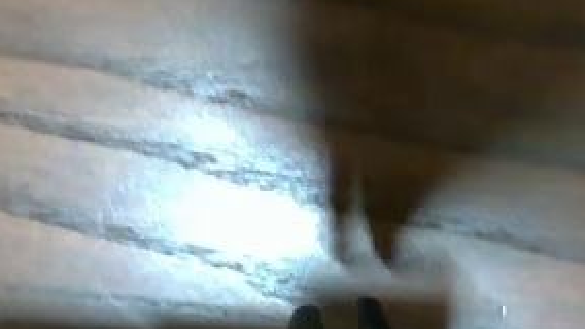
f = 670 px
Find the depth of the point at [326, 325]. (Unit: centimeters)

8.6 cm

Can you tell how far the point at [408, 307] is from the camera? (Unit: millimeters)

111 mm

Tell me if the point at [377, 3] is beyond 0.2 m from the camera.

no

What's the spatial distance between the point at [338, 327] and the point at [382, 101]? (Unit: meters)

0.032 m

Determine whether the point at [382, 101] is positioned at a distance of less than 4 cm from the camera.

no

